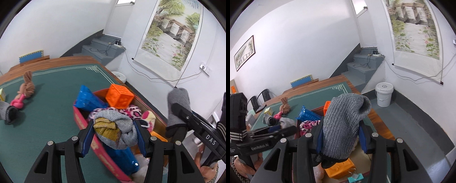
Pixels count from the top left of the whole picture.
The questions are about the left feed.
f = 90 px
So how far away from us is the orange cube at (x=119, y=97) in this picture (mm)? 225
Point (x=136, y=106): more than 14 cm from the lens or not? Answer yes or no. yes
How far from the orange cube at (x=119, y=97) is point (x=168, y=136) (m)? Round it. 0.15
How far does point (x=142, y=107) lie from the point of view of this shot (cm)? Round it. 25
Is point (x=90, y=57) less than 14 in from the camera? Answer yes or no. no
